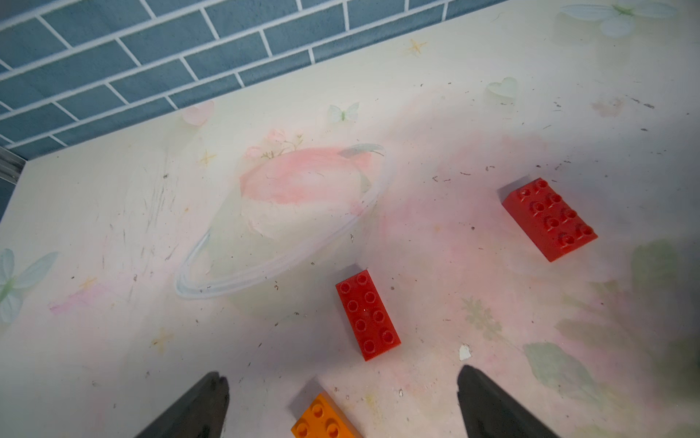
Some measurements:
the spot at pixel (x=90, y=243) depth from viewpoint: 12 inches.
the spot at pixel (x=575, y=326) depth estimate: 8 inches.
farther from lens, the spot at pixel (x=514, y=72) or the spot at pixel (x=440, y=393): The spot at pixel (x=514, y=72).
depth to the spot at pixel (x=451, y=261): 9 inches.
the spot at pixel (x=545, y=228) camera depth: 8 inches.
